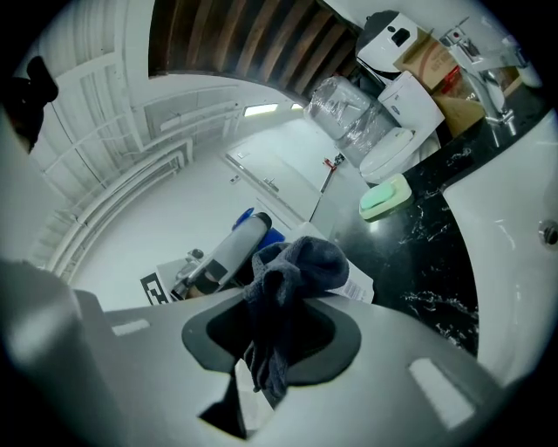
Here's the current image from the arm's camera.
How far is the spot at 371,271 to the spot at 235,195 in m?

approximately 2.03 metres

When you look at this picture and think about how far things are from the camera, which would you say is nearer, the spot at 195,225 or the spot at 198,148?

the spot at 195,225

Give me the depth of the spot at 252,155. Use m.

approximately 2.44 metres

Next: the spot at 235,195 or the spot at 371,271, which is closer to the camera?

the spot at 371,271

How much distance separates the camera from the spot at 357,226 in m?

approximately 0.29 metres

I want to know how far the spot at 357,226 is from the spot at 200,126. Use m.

approximately 2.51 metres

